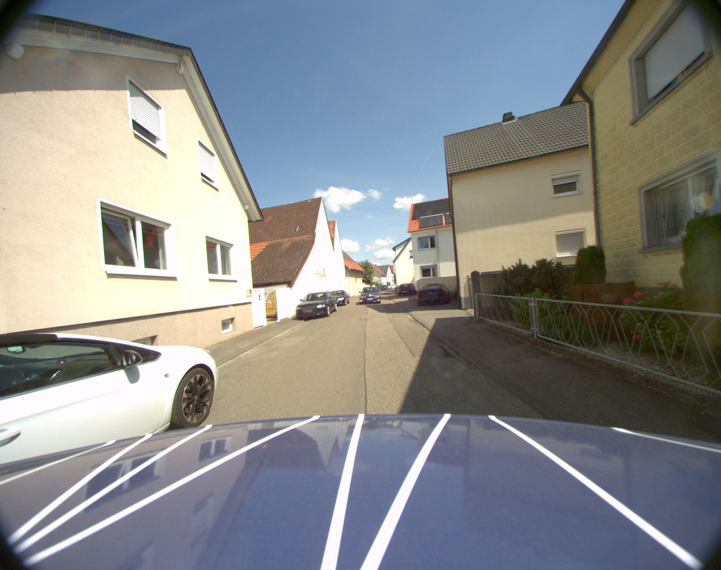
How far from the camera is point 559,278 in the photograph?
24.1ft

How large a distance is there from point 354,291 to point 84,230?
3952cm

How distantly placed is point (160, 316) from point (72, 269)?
1.98m

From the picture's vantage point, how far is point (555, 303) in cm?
708

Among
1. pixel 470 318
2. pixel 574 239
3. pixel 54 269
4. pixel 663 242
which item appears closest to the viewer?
pixel 54 269

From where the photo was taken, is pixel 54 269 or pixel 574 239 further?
pixel 574 239

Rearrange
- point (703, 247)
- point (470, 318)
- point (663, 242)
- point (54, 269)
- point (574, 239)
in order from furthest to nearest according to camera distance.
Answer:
point (574, 239) → point (470, 318) → point (663, 242) → point (54, 269) → point (703, 247)

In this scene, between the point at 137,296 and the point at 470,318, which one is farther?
the point at 470,318

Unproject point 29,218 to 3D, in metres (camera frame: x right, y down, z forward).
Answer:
(-4.92, -0.99, 3.83)

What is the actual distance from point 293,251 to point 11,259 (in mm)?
16387

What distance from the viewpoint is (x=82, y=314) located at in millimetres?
4422

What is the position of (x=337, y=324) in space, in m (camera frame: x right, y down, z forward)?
(-1.02, 1.79, 11.38)

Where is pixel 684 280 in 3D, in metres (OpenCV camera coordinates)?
(4.53, -0.06, 3.52)

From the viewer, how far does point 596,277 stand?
597 cm

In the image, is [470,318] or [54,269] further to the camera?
[470,318]

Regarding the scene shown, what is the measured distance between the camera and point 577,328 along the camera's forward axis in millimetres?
5225

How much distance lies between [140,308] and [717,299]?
380 inches

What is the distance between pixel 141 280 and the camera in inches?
225

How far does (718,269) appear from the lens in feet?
10.5

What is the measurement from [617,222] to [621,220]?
156 mm

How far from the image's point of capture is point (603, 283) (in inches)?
274

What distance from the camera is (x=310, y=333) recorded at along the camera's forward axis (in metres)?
9.99

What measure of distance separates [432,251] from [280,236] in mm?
14454
